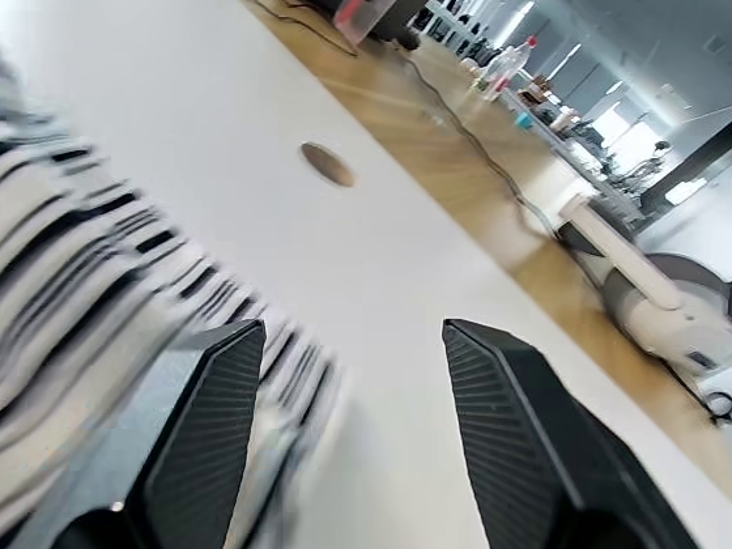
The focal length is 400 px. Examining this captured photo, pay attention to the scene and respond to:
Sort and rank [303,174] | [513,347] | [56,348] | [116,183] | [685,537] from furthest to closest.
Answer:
[303,174], [116,183], [56,348], [513,347], [685,537]

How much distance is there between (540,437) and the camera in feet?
0.191

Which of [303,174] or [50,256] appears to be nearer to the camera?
[50,256]

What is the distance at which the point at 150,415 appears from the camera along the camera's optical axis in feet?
0.195

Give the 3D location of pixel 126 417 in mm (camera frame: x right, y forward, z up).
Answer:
(-37, 59, -22)

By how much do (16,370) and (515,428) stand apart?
0.120 m

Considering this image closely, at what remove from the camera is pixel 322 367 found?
167 millimetres

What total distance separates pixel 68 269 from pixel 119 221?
46 millimetres

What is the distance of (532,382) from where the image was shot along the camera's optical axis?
67 mm

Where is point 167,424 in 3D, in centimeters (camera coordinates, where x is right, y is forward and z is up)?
(-3.0, 5.8, -2.3)

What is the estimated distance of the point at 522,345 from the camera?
0.252 feet

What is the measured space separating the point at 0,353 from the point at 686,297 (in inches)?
21.77

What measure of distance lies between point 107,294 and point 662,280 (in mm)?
516

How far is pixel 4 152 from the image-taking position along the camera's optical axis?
0.126 m

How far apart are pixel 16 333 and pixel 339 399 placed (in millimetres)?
107

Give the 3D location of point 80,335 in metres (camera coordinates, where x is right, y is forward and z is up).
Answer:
(-0.082, 0.112, -0.018)

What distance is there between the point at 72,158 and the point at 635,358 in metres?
0.534

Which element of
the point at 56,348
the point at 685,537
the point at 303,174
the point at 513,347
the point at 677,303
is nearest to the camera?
the point at 685,537

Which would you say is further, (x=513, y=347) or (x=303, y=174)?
(x=303, y=174)

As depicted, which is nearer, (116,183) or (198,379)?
(198,379)

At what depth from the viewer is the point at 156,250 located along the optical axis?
6.27 inches

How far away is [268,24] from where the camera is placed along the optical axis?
0.473 meters

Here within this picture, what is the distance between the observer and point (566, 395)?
0.065 metres
